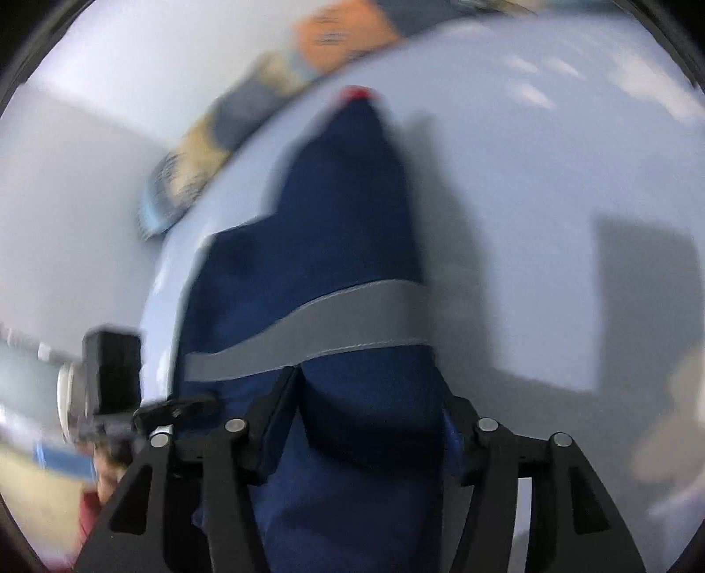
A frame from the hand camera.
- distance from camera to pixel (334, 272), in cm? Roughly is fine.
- about 13 cm
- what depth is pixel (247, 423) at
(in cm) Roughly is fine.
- about 8 cm
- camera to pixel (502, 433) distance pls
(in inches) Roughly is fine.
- about 3 in
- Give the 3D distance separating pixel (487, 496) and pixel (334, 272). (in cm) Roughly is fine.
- about 11 cm
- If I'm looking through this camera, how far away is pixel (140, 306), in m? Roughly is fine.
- about 0.78 m
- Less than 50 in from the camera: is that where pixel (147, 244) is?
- yes
